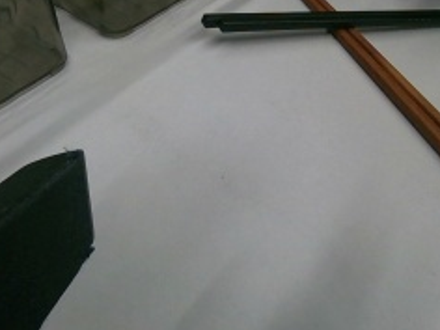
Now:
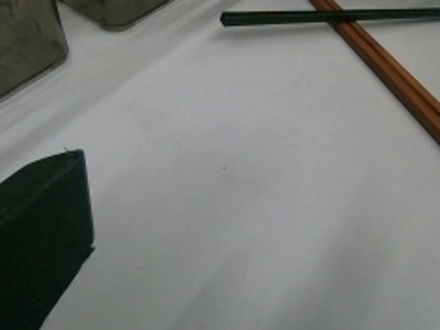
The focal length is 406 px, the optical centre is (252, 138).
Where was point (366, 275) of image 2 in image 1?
[363, 285]
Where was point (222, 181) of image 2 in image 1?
[220, 190]
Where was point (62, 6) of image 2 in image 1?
[61, 12]
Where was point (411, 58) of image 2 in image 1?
[410, 66]
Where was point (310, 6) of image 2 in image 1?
[308, 12]
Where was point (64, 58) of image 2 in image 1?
[62, 65]
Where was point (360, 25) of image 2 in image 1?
[359, 32]
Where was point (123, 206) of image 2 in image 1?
[121, 214]
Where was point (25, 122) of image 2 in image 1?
[23, 129]
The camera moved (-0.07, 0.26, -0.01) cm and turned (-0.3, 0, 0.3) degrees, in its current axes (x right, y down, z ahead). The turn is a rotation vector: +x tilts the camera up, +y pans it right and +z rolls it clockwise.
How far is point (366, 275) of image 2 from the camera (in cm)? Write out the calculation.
Match in image 1: (363, 285)
Lens distortion: small
Without the rotation = (363, 285) rotated by (0.3, 0, -0.3) degrees = (364, 282)
Parallax in y = 282 - 275 = 7 px, too small to triangulate
Estimated depth ≈ 14.8 cm
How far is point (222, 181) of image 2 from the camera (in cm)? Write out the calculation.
Match in image 1: (220, 190)
Lens distortion: small
Without the rotation = (220, 190) rotated by (0.3, 0, -0.3) degrees = (220, 188)
Parallax in y = 188 - 181 = 7 px, too small to triangulate
Estimated depth ≈ 16.6 cm
